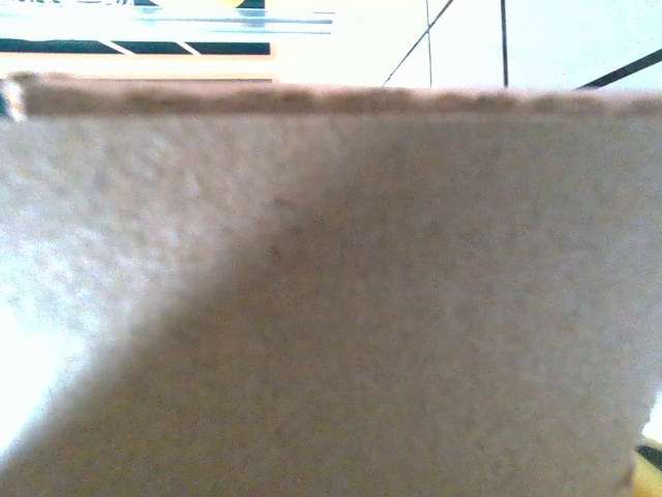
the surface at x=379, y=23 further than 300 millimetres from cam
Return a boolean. True
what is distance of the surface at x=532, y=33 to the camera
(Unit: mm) 200 millimetres
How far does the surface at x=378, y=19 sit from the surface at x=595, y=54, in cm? 33.5 centimetres
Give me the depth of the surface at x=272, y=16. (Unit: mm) 722 millimetres
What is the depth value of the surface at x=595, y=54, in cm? 16.4 centimetres
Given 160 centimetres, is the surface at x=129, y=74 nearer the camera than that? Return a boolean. True
